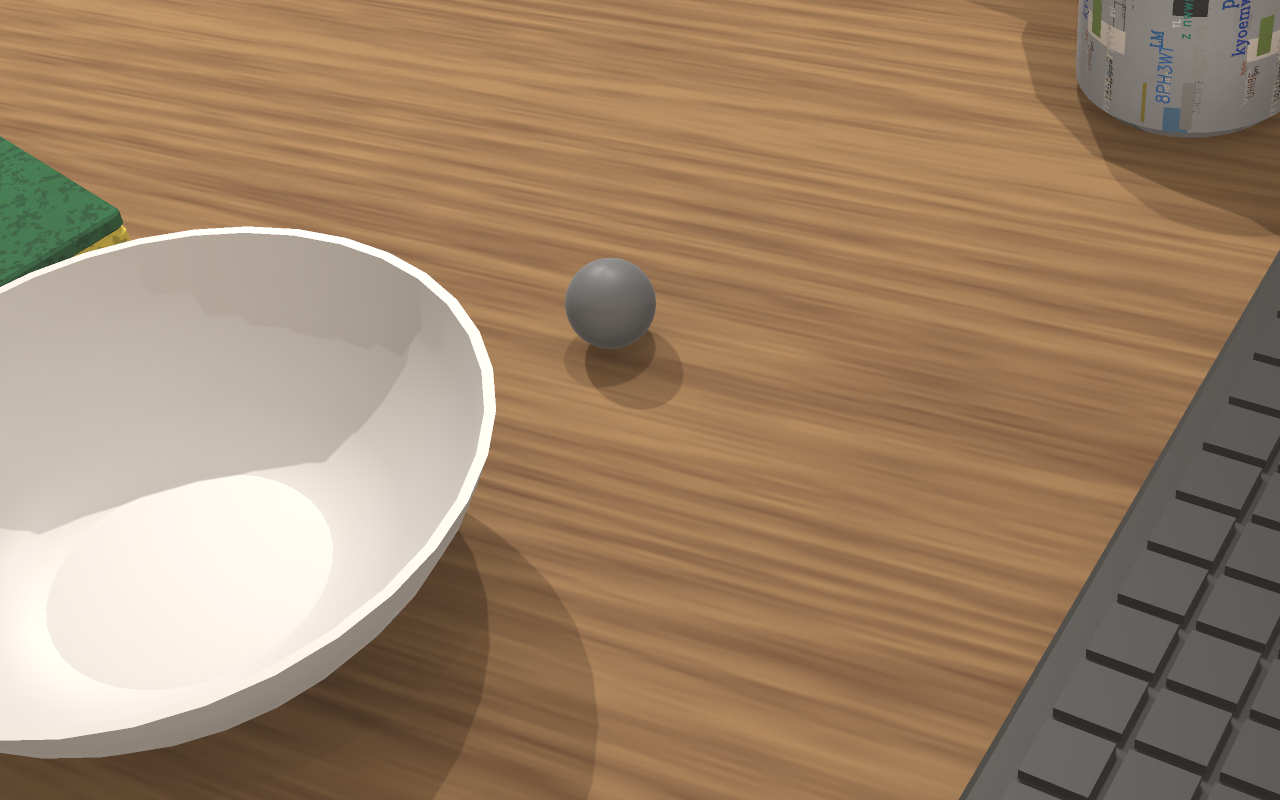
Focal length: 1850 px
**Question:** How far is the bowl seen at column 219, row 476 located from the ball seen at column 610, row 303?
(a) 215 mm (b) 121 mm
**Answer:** (b) 121 mm

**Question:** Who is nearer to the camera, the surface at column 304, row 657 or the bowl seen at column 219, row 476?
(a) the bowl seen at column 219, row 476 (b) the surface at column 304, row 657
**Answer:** (b) the surface at column 304, row 657

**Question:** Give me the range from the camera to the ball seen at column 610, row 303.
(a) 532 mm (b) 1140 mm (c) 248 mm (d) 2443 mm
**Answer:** (a) 532 mm

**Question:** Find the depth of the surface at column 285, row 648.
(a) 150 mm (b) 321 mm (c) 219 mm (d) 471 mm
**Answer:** (d) 471 mm

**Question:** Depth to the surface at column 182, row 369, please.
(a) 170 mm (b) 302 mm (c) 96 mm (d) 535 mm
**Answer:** (d) 535 mm

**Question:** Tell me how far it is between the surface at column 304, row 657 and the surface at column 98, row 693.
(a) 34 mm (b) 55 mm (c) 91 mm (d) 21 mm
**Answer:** (c) 91 mm

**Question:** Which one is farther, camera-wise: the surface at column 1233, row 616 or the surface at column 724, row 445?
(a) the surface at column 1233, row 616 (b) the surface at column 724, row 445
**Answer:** (b) the surface at column 724, row 445

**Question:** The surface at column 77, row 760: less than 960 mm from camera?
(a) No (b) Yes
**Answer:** (b) Yes

